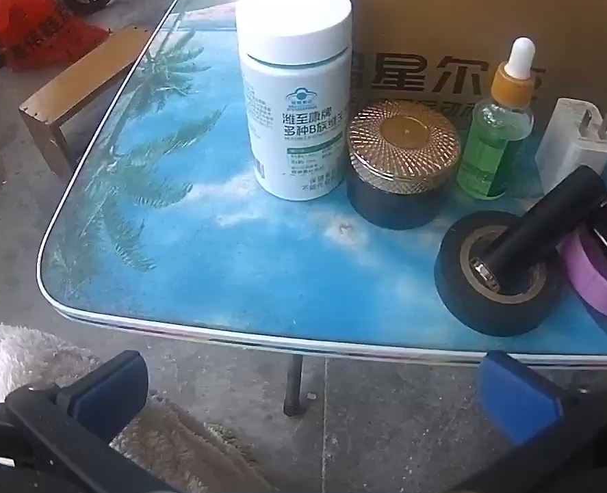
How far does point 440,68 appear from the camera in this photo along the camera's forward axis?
243mm

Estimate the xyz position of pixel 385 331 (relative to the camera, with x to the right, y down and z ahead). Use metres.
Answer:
(0.038, 0.039, 0.231)

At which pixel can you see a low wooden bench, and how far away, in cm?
(83, 92), 79.2 cm

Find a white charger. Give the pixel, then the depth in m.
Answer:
(575,143), 0.240 m

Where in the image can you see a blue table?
(240,263)

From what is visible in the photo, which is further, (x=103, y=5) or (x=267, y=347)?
(x=103, y=5)

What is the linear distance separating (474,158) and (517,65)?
0.059m

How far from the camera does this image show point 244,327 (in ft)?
0.768

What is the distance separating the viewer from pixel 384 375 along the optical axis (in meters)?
0.723

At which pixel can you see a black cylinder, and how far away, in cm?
(541, 232), 21.9 cm

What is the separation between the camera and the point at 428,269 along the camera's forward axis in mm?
250

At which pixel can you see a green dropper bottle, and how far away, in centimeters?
[500, 126], 23.1 centimeters

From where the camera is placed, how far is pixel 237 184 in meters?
0.283

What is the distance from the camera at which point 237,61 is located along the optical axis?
1.148 ft

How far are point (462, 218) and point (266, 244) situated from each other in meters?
0.102

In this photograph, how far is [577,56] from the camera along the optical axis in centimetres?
22.6

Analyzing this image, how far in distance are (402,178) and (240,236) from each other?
89mm

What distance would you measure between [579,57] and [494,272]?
124mm

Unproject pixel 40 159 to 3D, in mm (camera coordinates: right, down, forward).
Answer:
(-565, -183, 980)

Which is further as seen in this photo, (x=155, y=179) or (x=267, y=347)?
(x=155, y=179)

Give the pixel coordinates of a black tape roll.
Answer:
(500, 277)

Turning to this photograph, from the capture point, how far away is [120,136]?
0.309m

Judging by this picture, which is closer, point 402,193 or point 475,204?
point 402,193
